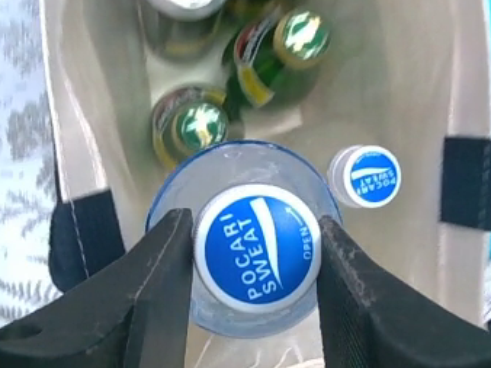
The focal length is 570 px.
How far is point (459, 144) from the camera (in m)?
0.240
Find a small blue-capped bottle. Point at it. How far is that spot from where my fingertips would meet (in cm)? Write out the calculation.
Where the fingertips would meet: at (252, 224), depth ≈ 14.9 cm
Small blue-capped bottle: at (365, 176), depth ≈ 27.1 cm
Forward = object depth - fingertip depth = 27.1 - 14.9 = 12.2 cm
Right of the fingertips ≈ 5.3 cm
Down from the fingertips ≈ -0.8 cm
Straight-line distance = √(forward² + right² + down²) = √(12.2² + 5.3² + (-0.8)²) = 13.3 cm
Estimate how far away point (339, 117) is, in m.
0.399
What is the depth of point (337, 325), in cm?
10.1
